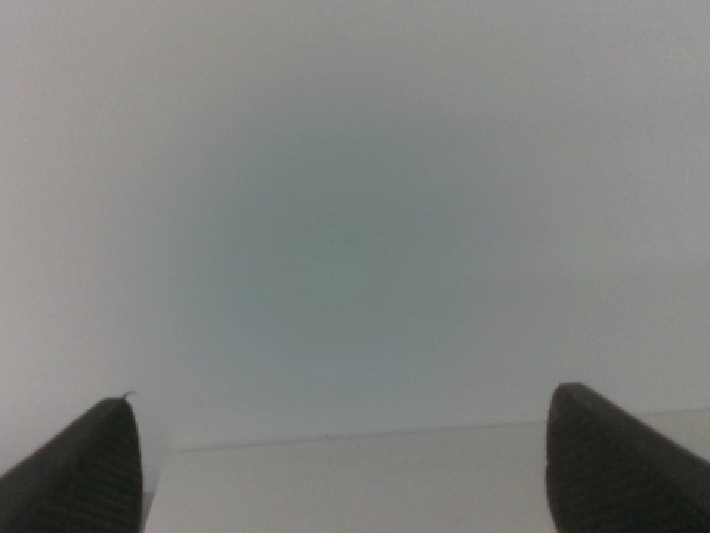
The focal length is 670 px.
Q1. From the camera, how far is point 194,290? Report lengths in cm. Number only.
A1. 63.4

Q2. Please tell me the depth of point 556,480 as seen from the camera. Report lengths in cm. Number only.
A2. 11.8

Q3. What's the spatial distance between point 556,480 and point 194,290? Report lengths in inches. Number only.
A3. 21.6

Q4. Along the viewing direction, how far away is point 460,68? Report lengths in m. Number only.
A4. 0.570

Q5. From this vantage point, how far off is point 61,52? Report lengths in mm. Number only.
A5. 540

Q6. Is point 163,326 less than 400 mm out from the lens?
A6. no

